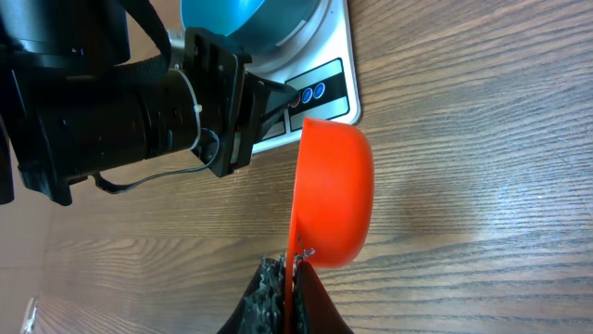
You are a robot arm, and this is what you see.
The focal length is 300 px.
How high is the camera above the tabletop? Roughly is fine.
0.24 meters
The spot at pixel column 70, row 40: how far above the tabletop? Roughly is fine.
0.21 meters
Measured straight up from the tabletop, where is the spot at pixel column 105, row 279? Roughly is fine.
0.00 meters
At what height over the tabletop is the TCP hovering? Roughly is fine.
0.17 meters
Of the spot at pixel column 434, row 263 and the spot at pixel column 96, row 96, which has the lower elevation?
the spot at pixel column 434, row 263
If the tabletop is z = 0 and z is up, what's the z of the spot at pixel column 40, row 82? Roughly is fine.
0.21 meters
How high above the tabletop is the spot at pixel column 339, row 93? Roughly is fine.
0.02 meters
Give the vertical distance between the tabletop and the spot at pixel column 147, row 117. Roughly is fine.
0.17 meters
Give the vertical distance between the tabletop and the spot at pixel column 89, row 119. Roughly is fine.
0.19 meters
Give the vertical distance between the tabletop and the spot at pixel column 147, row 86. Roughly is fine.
0.17 meters
